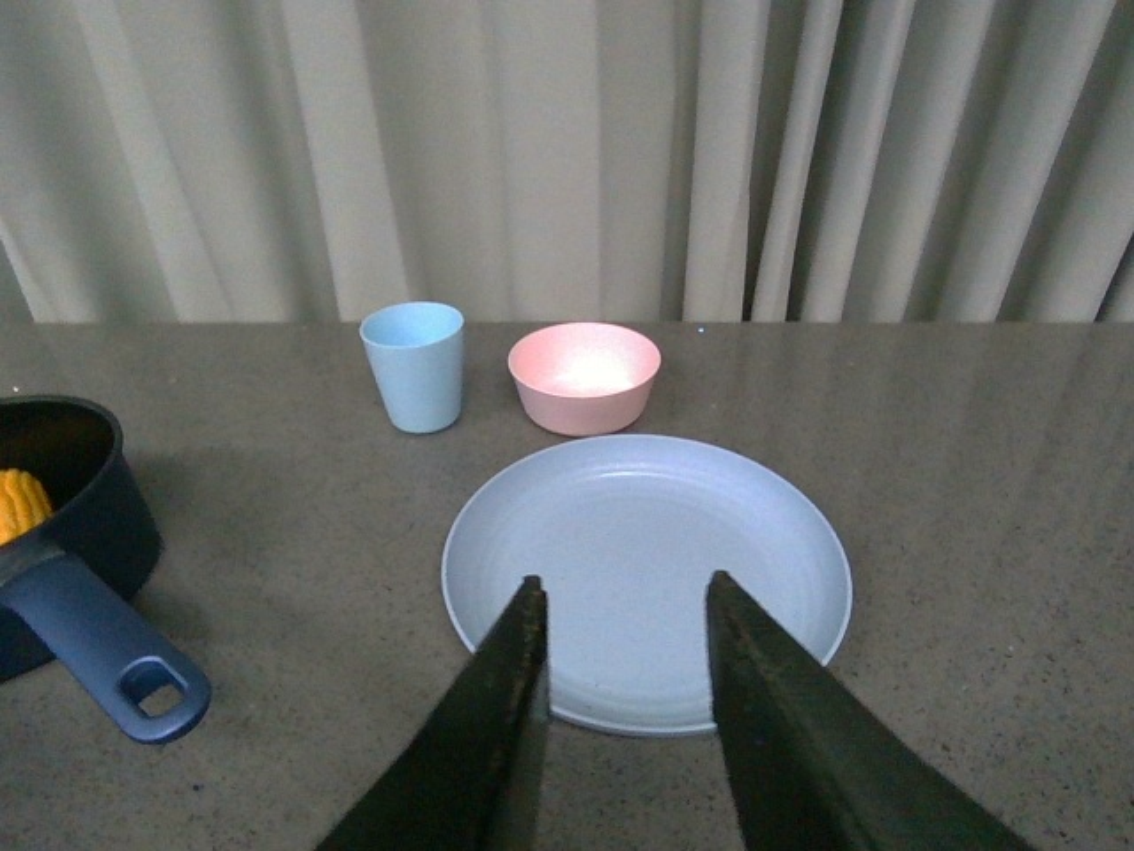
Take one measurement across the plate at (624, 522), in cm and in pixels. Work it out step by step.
Real span ≈ 21.4 cm
Opposite edges: (443, 585), (851, 585)
Span in pixels = 851 - 443 = 408 px
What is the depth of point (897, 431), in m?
0.54
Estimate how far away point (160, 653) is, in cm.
26.2
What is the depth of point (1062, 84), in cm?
56.9
